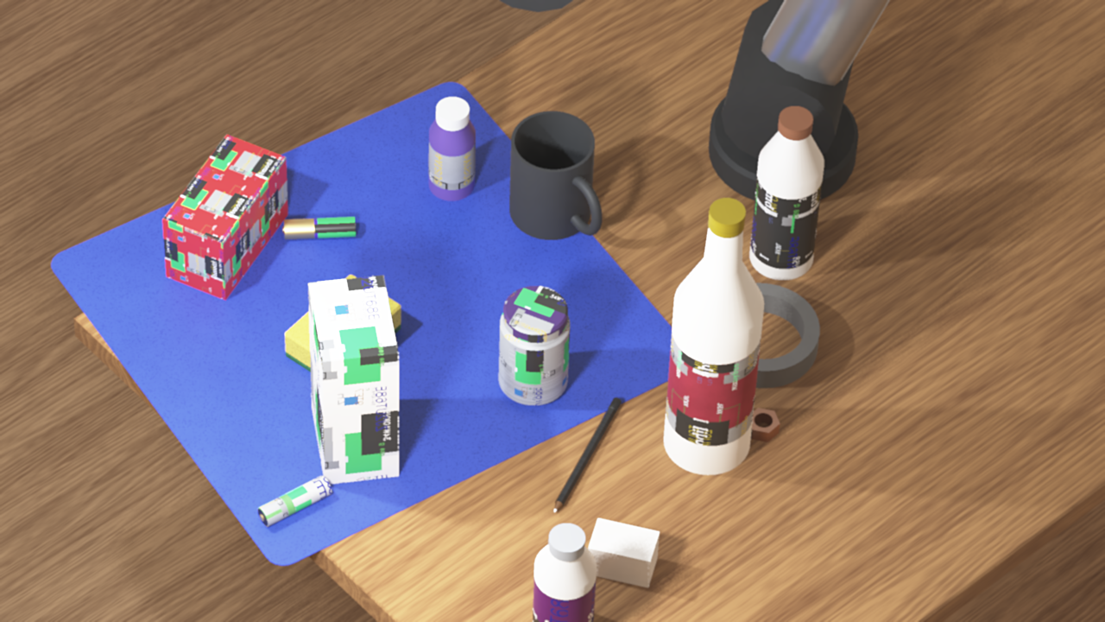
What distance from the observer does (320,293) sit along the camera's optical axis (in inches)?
136.29

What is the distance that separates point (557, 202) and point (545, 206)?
1.2cm

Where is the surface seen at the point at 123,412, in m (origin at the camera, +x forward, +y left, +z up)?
(4.504, 0.474, -0.112)

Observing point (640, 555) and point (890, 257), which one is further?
point (890, 257)

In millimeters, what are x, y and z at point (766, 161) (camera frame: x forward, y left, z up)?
(3620, -190, 132)

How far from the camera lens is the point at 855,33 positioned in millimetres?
3628

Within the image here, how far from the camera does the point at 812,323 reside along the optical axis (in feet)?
11.961

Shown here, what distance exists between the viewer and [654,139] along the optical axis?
12.535 feet

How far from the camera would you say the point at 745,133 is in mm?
3720

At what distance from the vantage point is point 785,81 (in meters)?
3.666

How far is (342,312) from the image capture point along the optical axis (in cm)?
344.8

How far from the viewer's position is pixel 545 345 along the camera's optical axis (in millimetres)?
3541

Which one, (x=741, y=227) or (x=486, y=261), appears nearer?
(x=741, y=227)

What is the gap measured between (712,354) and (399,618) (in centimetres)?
34.7

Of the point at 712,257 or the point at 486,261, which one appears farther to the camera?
the point at 486,261

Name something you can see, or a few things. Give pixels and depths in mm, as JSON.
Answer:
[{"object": "jar", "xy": [534, 345], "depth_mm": 3540}, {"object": "mug", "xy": [553, 177], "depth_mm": 3669}]

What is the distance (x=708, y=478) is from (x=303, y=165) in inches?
20.28

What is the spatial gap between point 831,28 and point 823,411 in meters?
0.340
